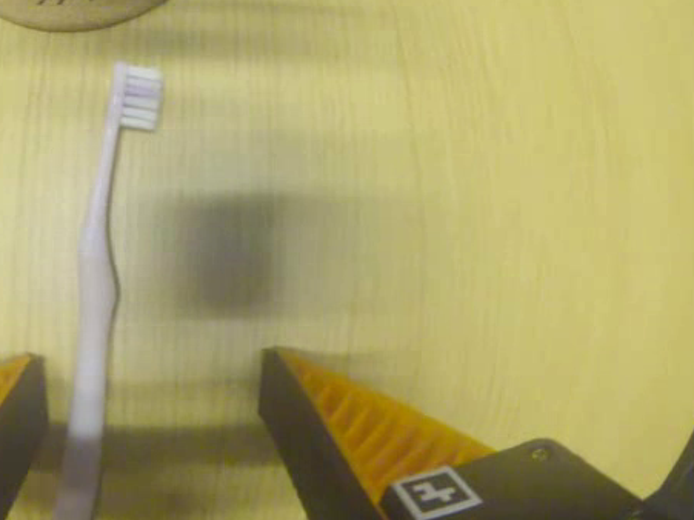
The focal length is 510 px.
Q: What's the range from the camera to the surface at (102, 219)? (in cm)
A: approximately 12.8 cm
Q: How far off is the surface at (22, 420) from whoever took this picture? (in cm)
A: approximately 10.8 cm
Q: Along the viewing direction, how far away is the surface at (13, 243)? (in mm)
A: approximately 119 mm
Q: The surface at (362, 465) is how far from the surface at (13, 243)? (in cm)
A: approximately 11.7 cm
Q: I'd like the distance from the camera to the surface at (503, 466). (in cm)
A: approximately 9.3 cm
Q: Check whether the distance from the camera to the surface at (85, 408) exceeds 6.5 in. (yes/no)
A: no
